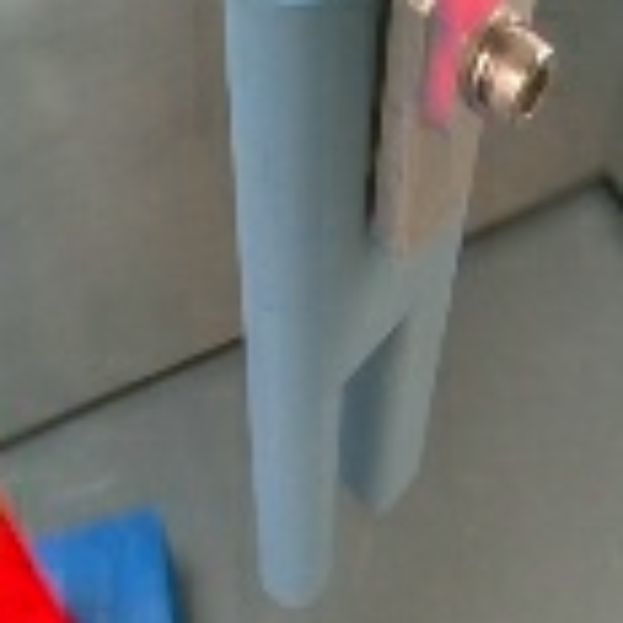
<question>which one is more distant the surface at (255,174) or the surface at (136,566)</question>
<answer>the surface at (136,566)</answer>
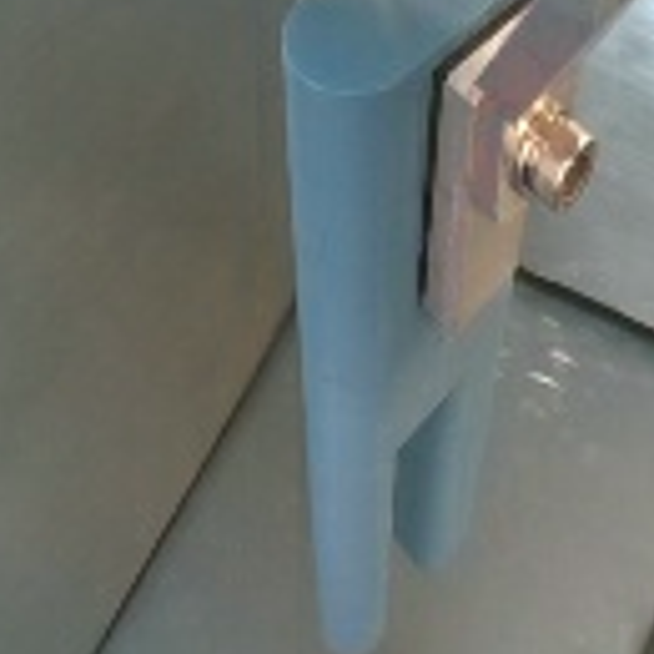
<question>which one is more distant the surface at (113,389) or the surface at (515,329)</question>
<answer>the surface at (515,329)</answer>
